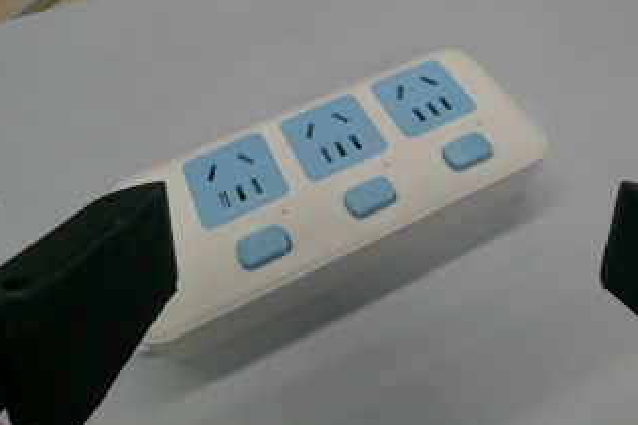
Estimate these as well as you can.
Estimate the camera's range to the blue button at (261, 247). A rough figure will do. approximately 0.15 meters
What is the length of the blue button at (261, 247) at its widest or tallest, whichever is longer? A rough figure will do. approximately 0.02 meters
What does the blue button at (261, 247) measure across? A rough figure will do. approximately 0.01 meters
